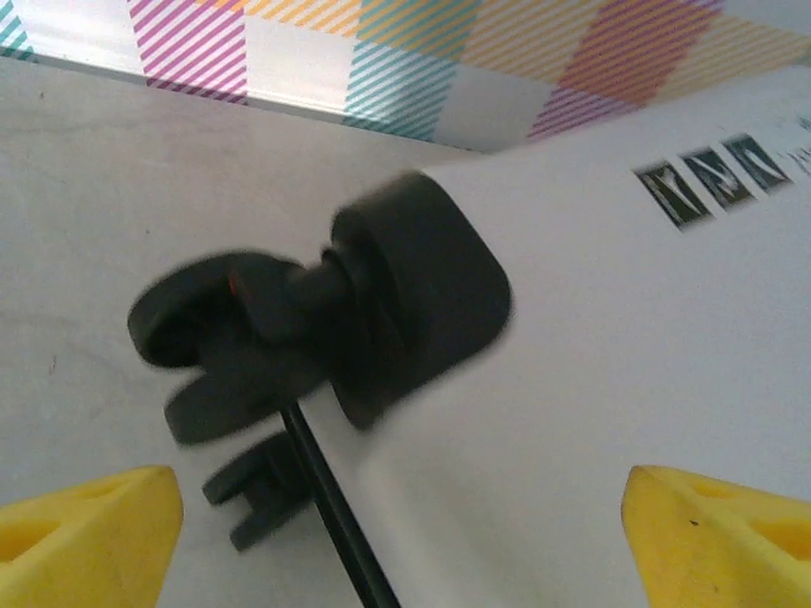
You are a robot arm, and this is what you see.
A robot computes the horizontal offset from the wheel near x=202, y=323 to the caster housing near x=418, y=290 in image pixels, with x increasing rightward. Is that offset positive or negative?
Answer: positive
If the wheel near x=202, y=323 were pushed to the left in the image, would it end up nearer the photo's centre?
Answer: no
